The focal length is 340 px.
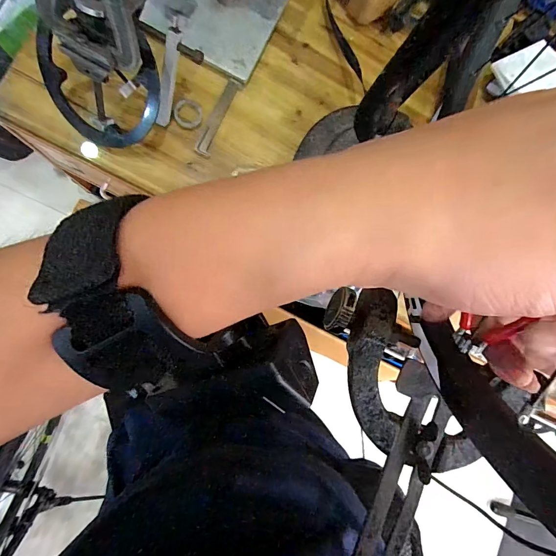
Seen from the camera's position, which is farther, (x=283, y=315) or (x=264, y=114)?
(x=264, y=114)

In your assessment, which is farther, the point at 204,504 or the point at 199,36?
the point at 199,36

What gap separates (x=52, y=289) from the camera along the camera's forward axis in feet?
0.30

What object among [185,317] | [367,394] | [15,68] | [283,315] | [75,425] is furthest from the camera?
[75,425]

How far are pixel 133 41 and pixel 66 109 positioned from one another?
19.3 cm

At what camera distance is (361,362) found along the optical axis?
20.2cm

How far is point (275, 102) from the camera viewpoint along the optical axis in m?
0.58

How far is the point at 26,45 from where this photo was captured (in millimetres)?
537

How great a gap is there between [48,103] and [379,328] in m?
0.61

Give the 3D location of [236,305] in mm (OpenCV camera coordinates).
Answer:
(-14, 9, 115)

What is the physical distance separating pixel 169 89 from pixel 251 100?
0.13m

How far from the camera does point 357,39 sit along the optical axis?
588mm

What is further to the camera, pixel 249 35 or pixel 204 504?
pixel 249 35

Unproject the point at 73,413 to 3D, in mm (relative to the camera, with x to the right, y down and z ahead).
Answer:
(-723, 480, 1217)

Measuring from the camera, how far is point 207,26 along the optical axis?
1.799 ft

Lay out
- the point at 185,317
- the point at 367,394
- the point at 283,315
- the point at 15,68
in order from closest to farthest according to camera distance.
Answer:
the point at 185,317 → the point at 283,315 → the point at 367,394 → the point at 15,68

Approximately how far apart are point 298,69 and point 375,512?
0.62m

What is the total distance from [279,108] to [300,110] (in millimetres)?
37

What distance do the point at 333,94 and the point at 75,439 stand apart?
138.3 cm

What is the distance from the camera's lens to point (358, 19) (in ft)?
1.92

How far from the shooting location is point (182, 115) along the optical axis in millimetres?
543

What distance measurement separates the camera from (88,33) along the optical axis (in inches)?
16.29

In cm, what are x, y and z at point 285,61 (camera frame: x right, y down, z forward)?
(1.3, -36.5, 57.9)
